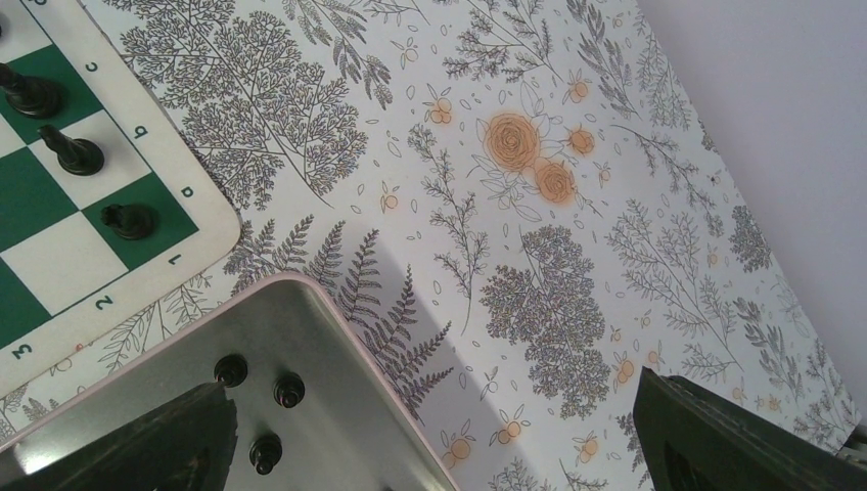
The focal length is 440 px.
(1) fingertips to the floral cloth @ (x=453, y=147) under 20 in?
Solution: Yep.
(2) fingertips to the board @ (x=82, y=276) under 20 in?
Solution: Yep.
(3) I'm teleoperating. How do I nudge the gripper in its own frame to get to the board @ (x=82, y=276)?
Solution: Left by 6.9 in, down by 1.2 in, forward by 4.2 in.
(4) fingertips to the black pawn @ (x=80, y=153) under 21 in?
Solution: Yep.
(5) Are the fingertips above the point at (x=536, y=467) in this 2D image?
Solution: Yep.
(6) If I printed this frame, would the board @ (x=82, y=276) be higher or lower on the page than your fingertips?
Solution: Higher.
